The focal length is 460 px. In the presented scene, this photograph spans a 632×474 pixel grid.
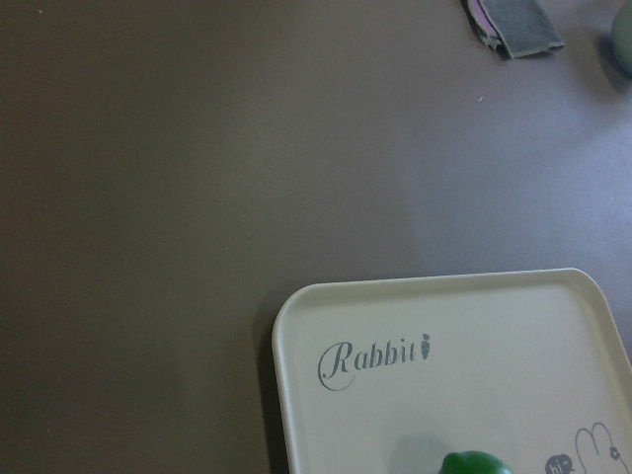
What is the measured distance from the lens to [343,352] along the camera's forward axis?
283 millimetres

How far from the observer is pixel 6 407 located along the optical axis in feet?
0.667

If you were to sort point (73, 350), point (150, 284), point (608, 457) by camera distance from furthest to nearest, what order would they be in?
1. point (608, 457)
2. point (150, 284)
3. point (73, 350)

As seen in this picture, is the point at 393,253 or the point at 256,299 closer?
the point at 256,299

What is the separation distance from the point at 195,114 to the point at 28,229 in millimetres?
122

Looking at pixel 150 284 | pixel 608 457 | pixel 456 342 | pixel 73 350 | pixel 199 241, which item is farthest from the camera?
pixel 608 457

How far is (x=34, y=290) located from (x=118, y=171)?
0.080 metres

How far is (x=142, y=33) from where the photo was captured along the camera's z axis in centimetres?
30.6

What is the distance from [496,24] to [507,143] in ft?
0.497

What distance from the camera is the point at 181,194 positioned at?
0.277 m

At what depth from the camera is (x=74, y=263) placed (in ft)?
0.778

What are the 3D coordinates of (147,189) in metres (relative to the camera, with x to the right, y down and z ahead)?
(-0.099, -0.030, 0.269)

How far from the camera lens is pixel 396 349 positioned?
0.986ft

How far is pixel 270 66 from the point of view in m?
0.344

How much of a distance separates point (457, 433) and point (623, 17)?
580 millimetres

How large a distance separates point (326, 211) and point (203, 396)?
5.64 inches

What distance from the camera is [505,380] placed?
330 mm

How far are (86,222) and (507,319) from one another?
0.979 ft

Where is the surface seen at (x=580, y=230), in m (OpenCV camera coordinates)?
(0.252, -0.009, 0.438)

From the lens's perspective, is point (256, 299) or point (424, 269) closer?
point (256, 299)

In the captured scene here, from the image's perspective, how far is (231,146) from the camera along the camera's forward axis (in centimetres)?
30.4

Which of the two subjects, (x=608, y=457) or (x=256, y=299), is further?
(x=608, y=457)

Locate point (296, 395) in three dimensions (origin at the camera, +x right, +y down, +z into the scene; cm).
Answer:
(-1.1, 8.8, 26.1)
